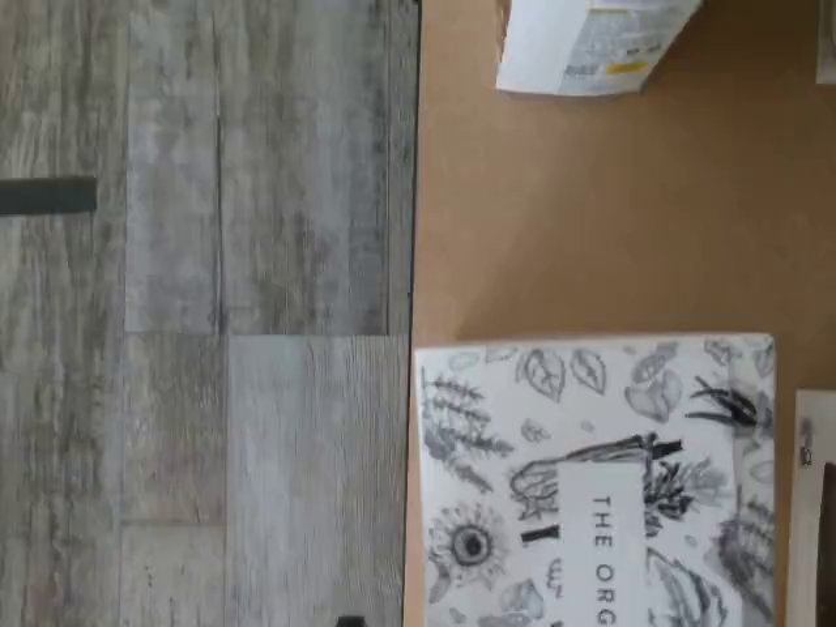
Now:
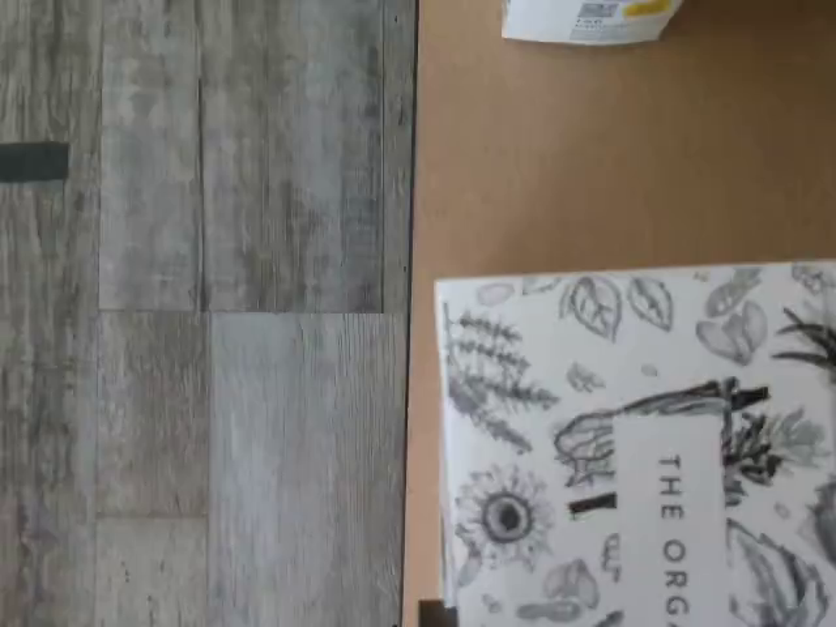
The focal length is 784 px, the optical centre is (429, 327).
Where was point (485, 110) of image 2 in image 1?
[479, 155]
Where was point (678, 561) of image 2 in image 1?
[608, 580]
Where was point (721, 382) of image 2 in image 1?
[644, 436]
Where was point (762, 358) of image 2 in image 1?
[677, 417]
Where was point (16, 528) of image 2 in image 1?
[47, 535]
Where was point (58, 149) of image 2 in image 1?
[86, 184]
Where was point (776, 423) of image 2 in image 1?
[687, 470]
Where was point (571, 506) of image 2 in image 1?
[523, 535]
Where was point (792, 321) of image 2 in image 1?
[702, 387]
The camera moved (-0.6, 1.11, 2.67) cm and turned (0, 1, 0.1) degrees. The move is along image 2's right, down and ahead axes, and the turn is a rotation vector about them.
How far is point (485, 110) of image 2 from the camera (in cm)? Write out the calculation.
Same point in image 1: (479, 155)
Lens distortion: small
Corrected for the turn = (479, 155) rotated by (0, -1, -0.1) degrees = (465, 155)
Shift in y = 155 - 110 = 45 px
Pixels from centre = 155 - 327 = -172 px
Depth = (focal length × move down - pixels from centre × move ahead) / shift = (784 × 1.11 - (-172) × 2.67) / 45 = (870.24 - (-459.24)) / 45 = 1329.48 / 45 = 29.5 cm
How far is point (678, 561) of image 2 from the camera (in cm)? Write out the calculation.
Same point in image 1: (608, 580)
Lens distortion: small
Corrected for the turn = (608, 580) rotated by (0, -1, -0.1) degrees = (594, 579)
Shift in x = 594 - 678 = -84 px
Pixels from centre = 594 - 429 = 165 px
Depth = (focal length × move right - pixels from centre × move ahead) / shift = (784 × (-0.6) - 165 × 2.67) / (-84) = (-470.4 - 440.55) / (-84) = -910.95 / (-84) = 10.8 cm
